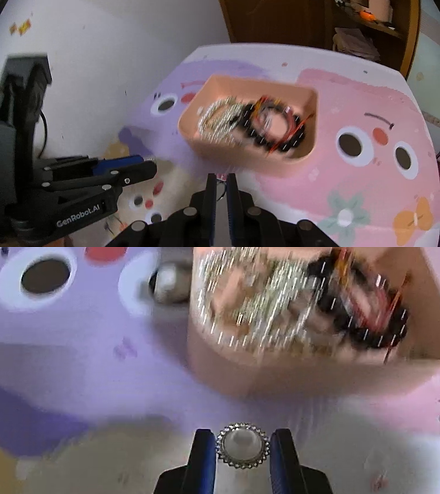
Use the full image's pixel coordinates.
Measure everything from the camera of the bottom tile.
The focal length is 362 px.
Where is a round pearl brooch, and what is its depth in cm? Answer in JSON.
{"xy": [241, 447], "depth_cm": 13.0}
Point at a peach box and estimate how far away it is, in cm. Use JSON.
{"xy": [297, 363], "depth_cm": 18.2}
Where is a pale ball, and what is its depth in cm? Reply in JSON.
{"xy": [170, 281], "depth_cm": 21.3}
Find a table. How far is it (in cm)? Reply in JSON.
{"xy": [34, 363], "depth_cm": 20.5}
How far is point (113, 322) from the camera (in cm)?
22.9
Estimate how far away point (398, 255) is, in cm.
27.6
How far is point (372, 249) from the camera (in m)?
0.281
